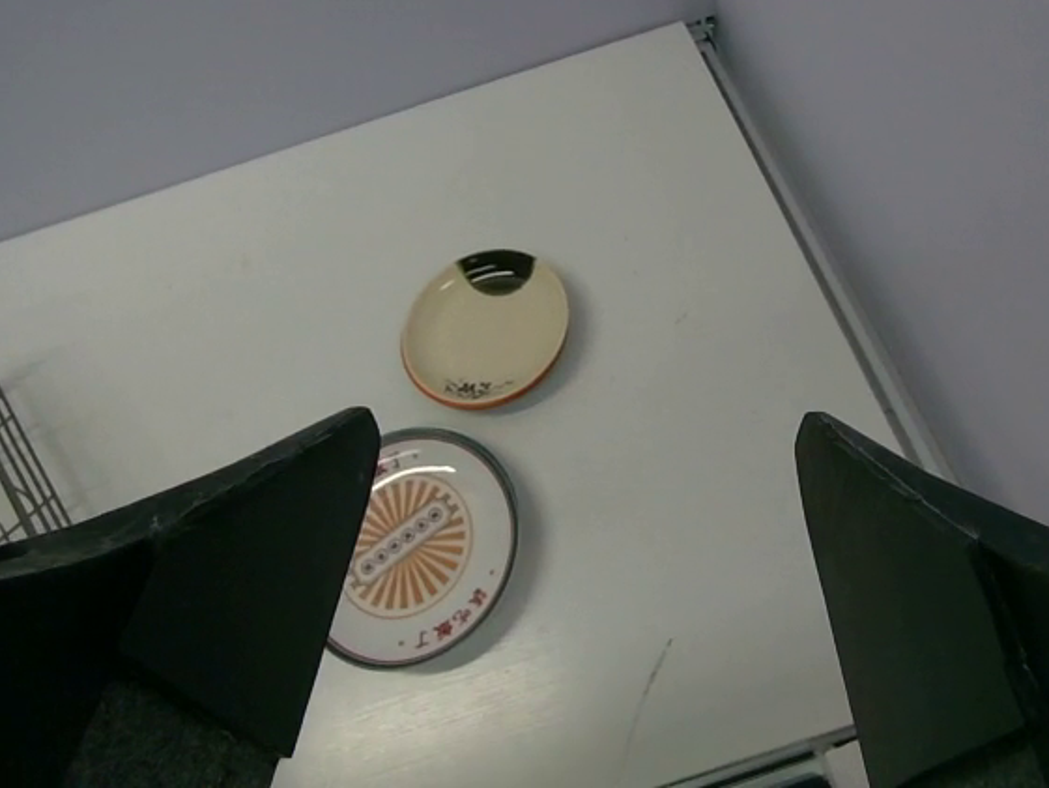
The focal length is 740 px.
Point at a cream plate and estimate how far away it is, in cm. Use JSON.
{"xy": [485, 334], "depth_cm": 65.7}
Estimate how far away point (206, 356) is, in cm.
70.1
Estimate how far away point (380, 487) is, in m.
0.606
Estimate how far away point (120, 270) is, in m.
0.770
